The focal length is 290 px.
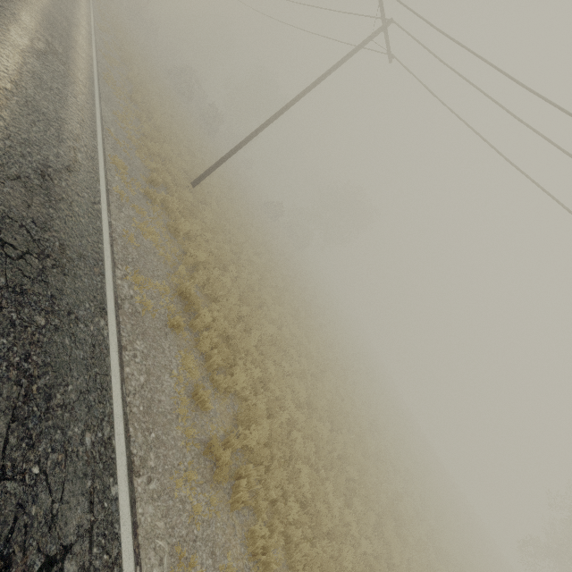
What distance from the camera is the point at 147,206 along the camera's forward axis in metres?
10.1

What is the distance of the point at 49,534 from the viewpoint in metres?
3.03

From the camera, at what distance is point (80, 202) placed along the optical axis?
6.79 meters

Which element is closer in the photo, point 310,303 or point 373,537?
point 373,537

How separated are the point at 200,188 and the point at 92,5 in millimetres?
20014

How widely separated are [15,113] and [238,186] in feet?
85.5

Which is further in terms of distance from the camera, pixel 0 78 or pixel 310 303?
pixel 310 303

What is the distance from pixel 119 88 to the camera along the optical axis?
50.8ft

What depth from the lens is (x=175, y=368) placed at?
6.45 metres

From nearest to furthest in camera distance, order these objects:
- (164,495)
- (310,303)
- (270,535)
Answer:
(164,495)
(270,535)
(310,303)

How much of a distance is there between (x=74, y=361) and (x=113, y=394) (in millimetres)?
797

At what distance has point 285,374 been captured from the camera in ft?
38.5

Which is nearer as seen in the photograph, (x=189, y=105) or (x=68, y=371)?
(x=68, y=371)

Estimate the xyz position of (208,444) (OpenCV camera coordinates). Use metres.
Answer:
(-1.53, 3.14, 5.66)

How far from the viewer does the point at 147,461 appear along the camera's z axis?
4602mm

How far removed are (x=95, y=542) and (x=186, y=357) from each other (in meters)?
3.82

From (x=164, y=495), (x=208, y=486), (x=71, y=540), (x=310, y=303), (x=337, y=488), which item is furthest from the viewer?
(x=310, y=303)

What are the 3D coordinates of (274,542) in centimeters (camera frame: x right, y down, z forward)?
(-22, 508, 565)

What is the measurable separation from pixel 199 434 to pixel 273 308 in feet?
29.7

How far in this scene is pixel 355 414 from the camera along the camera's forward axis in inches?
670

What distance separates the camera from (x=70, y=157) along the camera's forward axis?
7477 mm
